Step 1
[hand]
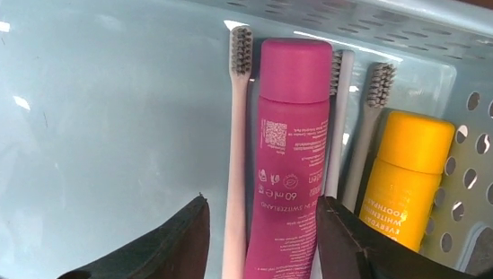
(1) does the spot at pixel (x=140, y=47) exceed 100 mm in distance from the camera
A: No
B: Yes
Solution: B: Yes
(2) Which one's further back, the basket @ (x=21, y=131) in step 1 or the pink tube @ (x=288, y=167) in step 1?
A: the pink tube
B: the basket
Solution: B: the basket
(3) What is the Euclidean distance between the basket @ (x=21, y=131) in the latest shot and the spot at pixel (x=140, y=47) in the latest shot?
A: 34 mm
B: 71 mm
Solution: B: 71 mm
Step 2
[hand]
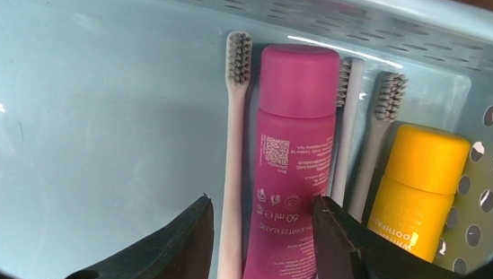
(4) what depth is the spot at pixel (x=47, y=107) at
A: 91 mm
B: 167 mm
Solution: B: 167 mm
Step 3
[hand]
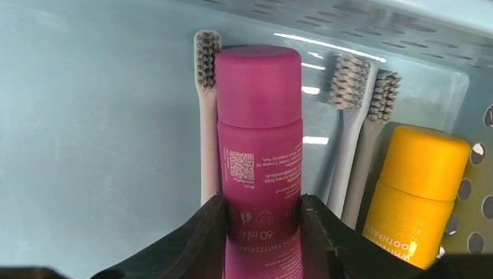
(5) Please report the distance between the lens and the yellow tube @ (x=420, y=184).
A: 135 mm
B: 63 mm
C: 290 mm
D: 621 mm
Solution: A: 135 mm
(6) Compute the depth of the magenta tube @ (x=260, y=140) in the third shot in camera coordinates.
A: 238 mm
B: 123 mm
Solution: B: 123 mm
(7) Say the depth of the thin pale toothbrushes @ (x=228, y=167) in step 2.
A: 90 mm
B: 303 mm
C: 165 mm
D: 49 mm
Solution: C: 165 mm
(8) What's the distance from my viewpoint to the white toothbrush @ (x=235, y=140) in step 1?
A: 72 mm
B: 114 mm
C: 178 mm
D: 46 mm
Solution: C: 178 mm
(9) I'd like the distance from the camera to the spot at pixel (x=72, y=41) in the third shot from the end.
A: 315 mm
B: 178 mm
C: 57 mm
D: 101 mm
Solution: B: 178 mm
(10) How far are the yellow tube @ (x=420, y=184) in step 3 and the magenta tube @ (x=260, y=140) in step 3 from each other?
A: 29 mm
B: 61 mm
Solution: B: 61 mm
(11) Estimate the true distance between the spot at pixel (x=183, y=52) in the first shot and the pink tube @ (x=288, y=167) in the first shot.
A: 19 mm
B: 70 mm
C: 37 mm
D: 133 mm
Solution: B: 70 mm
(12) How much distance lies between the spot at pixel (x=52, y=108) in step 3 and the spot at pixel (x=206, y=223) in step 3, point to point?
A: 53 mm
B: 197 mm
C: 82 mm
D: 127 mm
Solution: C: 82 mm
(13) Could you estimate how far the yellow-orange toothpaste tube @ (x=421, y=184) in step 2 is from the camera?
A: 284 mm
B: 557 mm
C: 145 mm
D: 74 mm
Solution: C: 145 mm
